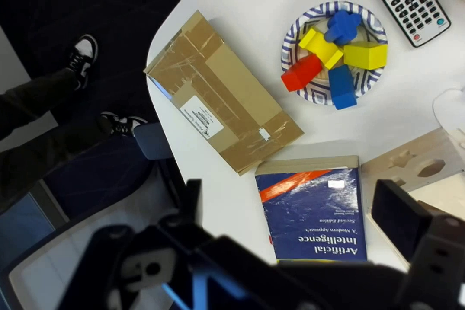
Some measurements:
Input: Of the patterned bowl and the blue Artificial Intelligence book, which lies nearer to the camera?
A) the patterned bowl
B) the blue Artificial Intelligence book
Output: A) the patterned bowl
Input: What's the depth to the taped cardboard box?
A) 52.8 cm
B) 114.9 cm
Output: A) 52.8 cm
